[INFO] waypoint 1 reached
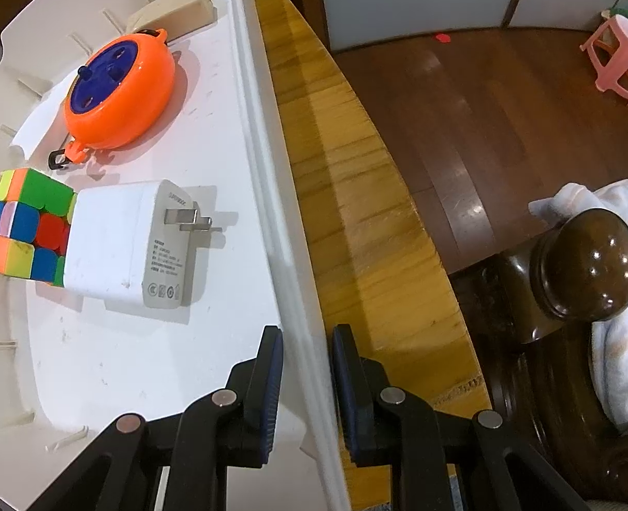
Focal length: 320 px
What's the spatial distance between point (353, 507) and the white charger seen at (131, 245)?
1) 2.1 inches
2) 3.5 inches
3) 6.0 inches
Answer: 3
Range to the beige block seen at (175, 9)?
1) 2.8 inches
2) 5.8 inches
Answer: 2
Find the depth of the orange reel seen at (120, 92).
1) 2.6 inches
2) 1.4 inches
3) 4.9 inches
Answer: 3
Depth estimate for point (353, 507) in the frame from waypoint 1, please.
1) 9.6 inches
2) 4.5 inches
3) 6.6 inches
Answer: 2
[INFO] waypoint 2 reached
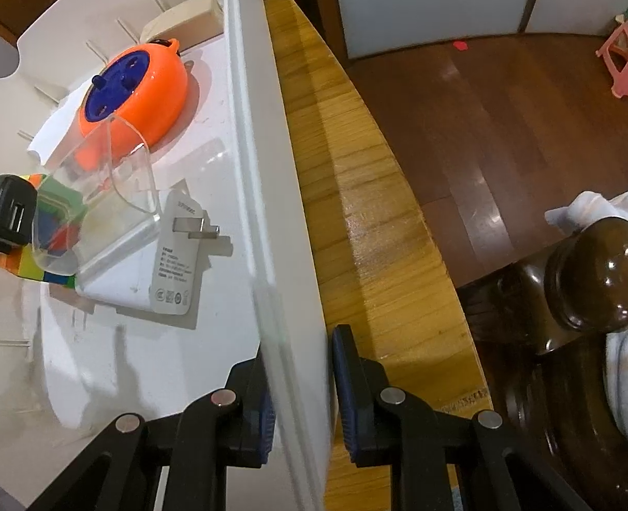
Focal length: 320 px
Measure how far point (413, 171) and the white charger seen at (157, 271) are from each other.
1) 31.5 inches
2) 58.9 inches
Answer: 1
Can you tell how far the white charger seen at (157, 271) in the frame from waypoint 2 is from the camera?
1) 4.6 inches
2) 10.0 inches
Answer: 1
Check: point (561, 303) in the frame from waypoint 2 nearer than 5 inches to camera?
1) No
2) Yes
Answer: 1
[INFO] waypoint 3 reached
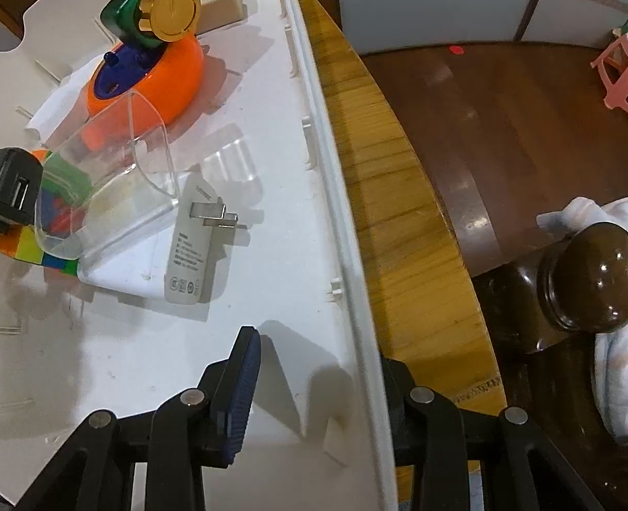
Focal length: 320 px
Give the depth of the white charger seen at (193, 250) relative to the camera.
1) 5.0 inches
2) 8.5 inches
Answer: 1
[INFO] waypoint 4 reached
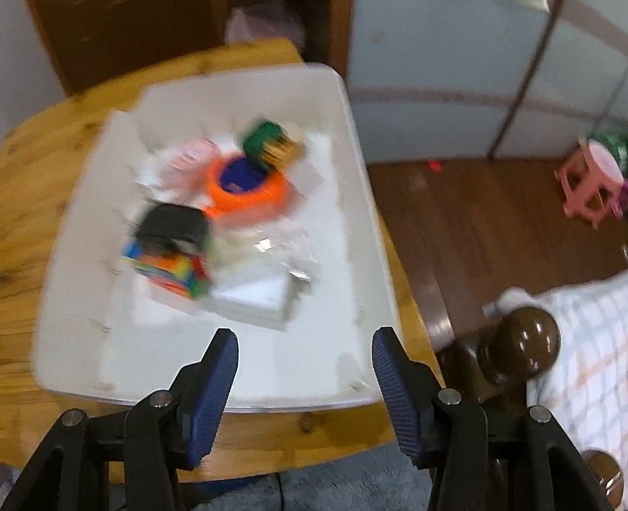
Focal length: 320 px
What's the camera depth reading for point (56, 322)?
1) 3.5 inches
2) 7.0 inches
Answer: 2
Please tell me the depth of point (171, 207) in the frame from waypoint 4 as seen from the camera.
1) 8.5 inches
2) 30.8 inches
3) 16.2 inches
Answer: 1
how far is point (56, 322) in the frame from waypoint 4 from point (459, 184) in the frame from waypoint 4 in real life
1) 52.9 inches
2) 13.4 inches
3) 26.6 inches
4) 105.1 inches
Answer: 1
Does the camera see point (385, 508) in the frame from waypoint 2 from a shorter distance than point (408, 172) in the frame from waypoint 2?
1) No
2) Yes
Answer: 2
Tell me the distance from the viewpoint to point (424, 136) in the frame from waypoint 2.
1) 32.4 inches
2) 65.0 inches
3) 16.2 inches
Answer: 1
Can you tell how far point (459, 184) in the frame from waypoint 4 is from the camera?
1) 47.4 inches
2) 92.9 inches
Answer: 1
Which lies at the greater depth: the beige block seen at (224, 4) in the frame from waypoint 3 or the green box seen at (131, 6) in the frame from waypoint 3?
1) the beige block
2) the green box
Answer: 1
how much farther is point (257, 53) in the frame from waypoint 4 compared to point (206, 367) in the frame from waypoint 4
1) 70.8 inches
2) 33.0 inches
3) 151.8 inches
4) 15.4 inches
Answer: 4
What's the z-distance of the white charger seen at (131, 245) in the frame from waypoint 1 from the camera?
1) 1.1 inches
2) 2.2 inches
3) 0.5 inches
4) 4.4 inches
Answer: 4
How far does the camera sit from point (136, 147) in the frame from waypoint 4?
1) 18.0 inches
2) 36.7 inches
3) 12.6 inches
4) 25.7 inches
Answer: 3
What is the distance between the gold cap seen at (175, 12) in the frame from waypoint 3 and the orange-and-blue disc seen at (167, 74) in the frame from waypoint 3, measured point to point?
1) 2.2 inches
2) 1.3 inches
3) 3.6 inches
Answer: 2
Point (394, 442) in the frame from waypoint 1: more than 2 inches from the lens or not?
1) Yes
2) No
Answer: 1
